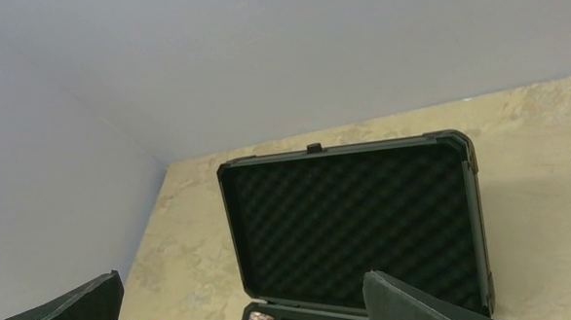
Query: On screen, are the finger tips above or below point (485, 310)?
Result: Above.
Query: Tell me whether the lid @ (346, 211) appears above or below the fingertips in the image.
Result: Above.
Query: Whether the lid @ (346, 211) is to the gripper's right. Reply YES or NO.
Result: YES
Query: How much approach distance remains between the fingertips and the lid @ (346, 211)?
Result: 27.1cm.
